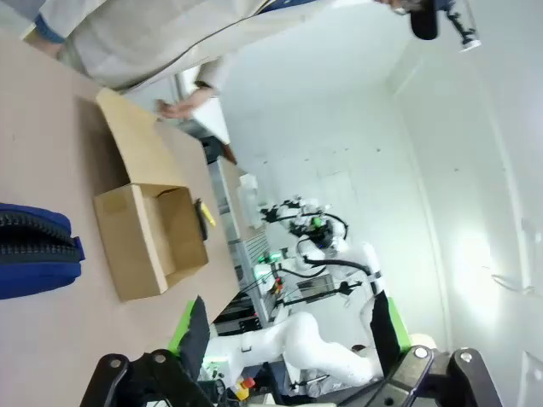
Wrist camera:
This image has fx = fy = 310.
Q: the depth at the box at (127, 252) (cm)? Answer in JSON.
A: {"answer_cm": 45.8}
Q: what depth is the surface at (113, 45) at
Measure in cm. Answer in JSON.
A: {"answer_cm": 53.8}
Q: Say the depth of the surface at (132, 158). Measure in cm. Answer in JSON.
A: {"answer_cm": 49.1}
